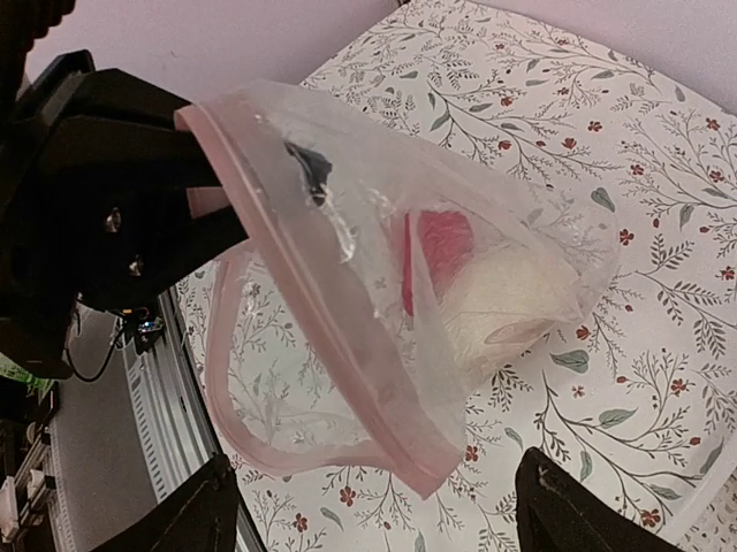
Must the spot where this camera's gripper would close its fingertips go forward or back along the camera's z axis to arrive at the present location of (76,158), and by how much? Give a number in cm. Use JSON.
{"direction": "back", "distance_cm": 2.3}

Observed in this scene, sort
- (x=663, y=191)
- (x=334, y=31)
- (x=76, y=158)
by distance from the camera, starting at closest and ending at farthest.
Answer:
(x=76, y=158)
(x=663, y=191)
(x=334, y=31)

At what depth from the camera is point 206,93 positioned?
64.9cm

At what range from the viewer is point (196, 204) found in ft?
0.41

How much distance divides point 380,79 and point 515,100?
233 mm

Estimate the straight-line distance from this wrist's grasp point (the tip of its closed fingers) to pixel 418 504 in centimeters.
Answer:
25.2

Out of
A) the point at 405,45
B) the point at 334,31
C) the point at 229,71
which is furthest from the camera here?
the point at 334,31

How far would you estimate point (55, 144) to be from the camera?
69mm

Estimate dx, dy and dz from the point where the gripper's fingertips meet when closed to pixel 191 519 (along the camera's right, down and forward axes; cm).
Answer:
(-3.9, 0.0, -2.7)

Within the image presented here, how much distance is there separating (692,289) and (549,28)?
1.396ft

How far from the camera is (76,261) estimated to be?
9.1cm

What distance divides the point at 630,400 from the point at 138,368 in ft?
2.14

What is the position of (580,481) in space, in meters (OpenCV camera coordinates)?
(0.165, 0.163, 0.246)

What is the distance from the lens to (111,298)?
0.11 m

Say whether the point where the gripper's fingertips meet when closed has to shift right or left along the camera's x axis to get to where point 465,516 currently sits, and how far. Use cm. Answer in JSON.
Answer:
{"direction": "right", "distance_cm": 7.7}

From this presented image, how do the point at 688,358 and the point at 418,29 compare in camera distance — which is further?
the point at 418,29

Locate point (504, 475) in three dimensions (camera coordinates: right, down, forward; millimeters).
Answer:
(109, 164, 276)

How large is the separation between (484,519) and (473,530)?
13 mm

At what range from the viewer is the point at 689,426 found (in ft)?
0.72

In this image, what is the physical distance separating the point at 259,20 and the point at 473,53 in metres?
0.40

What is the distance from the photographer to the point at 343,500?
1.066 feet

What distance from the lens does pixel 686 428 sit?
0.724ft

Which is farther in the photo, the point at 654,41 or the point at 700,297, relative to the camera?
the point at 654,41

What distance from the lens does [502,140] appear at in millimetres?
414

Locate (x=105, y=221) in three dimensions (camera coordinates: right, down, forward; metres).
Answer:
(-0.070, -0.014, 0.087)

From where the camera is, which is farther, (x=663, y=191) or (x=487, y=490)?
(x=663, y=191)

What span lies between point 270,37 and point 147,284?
27.87 inches
